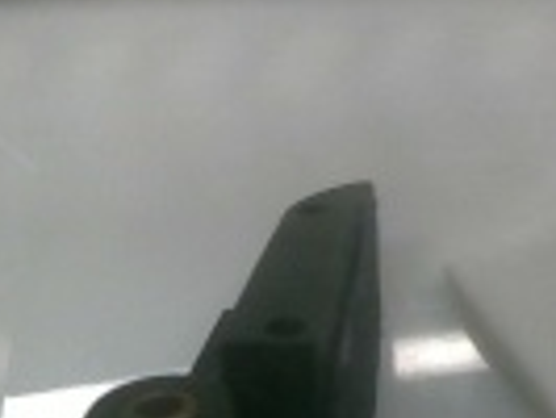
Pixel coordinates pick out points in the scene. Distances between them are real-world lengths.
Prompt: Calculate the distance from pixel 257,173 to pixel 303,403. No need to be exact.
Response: Around 5 cm

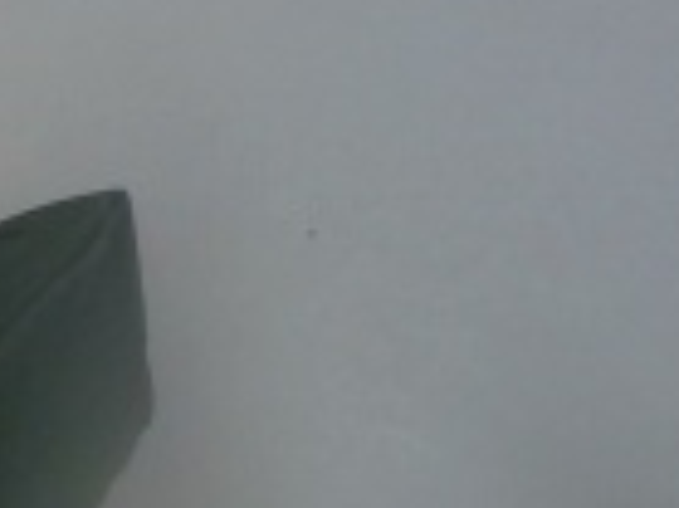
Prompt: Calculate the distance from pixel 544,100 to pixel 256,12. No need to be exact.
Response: Around 10 cm

